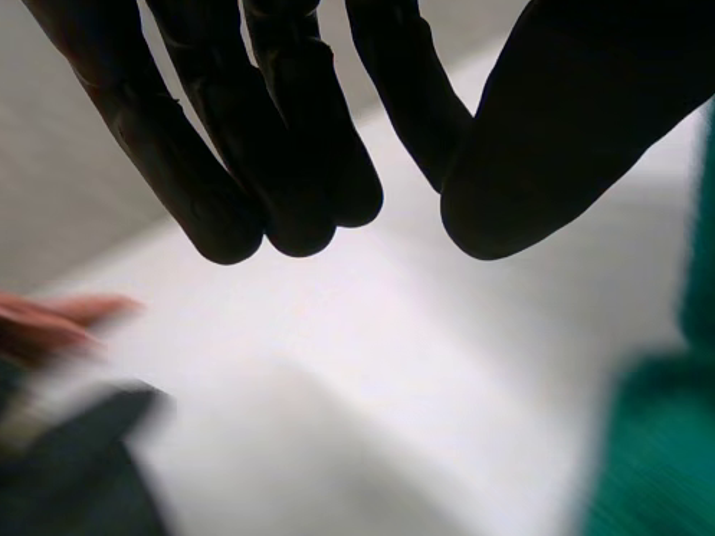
Q: What's the distance from my viewpoint to the spot at x=176, y=451?
A: ~29.5 cm.
Q: What's the distance from my viewpoint to the spot at x=338, y=525?
A: ~22.2 cm.
Q: What's the distance from my viewpoint to the spot at x=612, y=388?
A: ~23.8 cm.
Q: What's the distance from my viewpoint to the spot at x=121, y=529?
A: ~23.3 cm.
